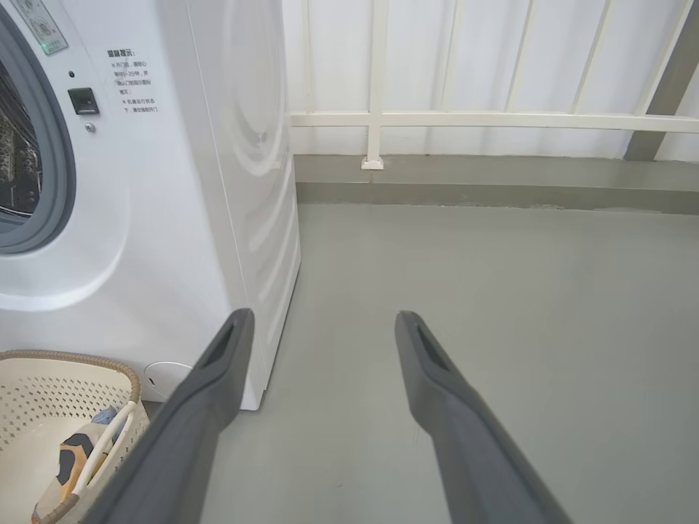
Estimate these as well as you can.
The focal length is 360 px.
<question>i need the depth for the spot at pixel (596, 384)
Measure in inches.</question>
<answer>~23 in</answer>
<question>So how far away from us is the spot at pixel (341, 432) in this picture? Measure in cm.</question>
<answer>~51 cm</answer>
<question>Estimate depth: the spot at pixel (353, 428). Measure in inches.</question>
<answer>~20 in</answer>
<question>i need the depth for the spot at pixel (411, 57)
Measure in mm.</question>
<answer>~977 mm</answer>
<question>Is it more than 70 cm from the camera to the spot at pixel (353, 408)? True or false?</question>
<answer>False</answer>
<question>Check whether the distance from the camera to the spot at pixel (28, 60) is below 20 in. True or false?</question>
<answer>True</answer>
